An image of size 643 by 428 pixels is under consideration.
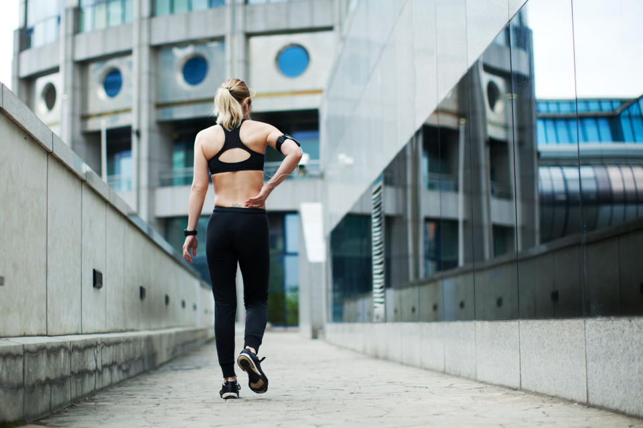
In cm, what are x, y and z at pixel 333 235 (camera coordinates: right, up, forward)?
(30, -55, 1953)

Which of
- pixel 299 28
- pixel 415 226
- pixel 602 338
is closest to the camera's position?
pixel 602 338

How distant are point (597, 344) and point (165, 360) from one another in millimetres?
6502

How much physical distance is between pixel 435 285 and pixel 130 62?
3415 centimetres

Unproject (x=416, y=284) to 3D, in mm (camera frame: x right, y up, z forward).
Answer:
(1130, -843, 9195)

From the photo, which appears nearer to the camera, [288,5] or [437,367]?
[437,367]

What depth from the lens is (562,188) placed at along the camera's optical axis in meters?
4.82

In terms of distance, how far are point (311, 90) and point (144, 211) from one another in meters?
10.0

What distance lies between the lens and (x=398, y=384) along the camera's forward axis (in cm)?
606

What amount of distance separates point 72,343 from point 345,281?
474 inches

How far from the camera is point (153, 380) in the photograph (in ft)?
22.2

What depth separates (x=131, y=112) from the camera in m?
39.1

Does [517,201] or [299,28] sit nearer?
[517,201]

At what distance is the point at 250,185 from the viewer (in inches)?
196

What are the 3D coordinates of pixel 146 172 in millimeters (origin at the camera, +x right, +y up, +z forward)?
(-8596, 2022, 37844)

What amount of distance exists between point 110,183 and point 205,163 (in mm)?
37167

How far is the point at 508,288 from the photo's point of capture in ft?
19.3

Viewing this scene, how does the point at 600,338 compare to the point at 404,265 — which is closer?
the point at 600,338

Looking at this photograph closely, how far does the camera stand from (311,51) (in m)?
37.8

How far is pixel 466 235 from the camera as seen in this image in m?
7.25

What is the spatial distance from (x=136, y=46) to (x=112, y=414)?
3645cm

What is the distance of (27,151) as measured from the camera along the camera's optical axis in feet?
14.7

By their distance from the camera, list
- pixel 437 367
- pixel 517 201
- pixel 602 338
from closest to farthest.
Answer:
pixel 602 338
pixel 517 201
pixel 437 367
